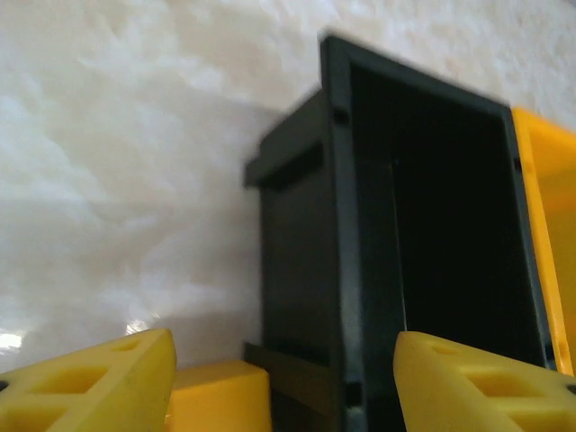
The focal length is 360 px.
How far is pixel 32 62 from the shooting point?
0.494 ft

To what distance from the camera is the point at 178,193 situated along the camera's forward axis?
0.559ft

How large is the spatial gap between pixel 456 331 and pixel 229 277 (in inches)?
4.93

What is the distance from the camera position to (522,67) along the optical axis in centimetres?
37.5

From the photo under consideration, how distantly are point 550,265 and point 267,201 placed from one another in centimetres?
14.1

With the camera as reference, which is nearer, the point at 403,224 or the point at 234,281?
the point at 234,281

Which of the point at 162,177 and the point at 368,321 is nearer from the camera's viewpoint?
the point at 162,177

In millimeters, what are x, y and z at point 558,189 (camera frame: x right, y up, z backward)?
(193, 21, -245)

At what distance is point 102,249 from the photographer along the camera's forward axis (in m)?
0.150

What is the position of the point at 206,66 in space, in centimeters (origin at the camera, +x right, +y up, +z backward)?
(-4.1, 8.3, -19.1)

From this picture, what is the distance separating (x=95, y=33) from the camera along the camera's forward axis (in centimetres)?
16.5

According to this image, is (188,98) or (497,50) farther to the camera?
(497,50)

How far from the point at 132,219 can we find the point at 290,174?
0.073 meters

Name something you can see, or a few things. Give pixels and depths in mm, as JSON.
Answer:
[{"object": "smooth yellow brick", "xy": [220, 396], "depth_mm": 134}]

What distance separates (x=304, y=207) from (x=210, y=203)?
0.179 feet

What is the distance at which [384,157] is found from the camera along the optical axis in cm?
22.3

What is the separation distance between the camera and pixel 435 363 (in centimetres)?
7.2

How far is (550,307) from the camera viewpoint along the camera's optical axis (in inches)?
6.40
